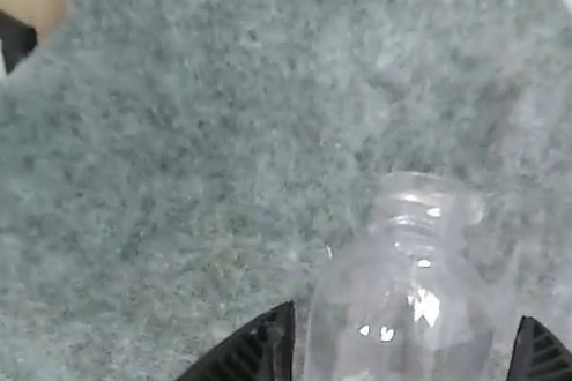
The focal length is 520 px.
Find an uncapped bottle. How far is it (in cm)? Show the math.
Pixel: (392, 367)
Opposite edges: (308, 339), (486, 357)
Size in pixels = sqrt((486 - 308)**2 + (357 - 339)**2) = 179 px
Physical size ~ 5.0 cm
Depth = focal length * physical size / size in pixels = 520 * 5.0 / 179 = 14.5 cm
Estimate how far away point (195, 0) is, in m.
0.12
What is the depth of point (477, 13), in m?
0.12
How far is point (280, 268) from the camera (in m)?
0.14
